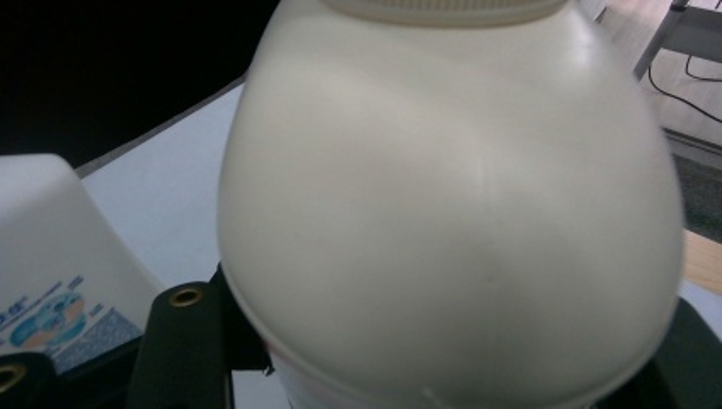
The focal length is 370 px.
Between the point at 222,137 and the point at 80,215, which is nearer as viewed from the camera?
the point at 80,215

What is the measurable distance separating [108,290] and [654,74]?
2131mm

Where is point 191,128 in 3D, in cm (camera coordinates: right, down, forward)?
(-22.0, -10.0, 48.2)

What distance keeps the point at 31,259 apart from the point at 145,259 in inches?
8.36

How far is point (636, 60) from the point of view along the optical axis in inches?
66.48

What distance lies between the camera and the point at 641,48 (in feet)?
5.735

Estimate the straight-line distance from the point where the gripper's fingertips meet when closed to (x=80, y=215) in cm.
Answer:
15.2

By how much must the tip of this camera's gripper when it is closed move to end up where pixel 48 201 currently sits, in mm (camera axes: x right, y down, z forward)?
(-142, -10, 45)

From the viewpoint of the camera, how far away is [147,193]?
16.18 inches

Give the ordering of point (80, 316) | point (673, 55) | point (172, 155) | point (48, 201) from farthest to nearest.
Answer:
point (673, 55), point (172, 155), point (80, 316), point (48, 201)

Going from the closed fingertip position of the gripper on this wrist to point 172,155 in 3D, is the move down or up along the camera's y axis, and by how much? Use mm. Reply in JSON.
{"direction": "up", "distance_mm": 68}

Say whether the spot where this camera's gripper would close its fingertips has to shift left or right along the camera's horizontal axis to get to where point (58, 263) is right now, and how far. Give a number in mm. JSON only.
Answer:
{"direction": "left", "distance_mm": 145}

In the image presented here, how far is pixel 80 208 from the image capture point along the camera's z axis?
0.172 m

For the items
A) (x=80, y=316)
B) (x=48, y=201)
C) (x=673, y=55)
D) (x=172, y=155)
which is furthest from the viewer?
(x=673, y=55)

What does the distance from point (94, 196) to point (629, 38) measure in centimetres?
229.7

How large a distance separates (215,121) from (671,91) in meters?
1.887

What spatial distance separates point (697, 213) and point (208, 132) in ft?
4.766

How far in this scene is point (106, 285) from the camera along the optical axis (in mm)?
191

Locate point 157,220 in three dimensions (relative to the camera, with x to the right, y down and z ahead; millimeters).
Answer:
(-212, 16, 386)

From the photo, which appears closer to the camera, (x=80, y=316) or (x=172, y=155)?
(x=80, y=316)

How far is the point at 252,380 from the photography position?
0.281 meters

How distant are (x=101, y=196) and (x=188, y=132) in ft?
0.418

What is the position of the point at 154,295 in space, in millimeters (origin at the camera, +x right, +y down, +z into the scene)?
(-126, 55, 225)

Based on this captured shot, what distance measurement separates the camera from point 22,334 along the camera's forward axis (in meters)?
0.163

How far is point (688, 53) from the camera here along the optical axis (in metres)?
1.258

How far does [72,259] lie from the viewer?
17.1cm

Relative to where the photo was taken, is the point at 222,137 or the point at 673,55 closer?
the point at 222,137
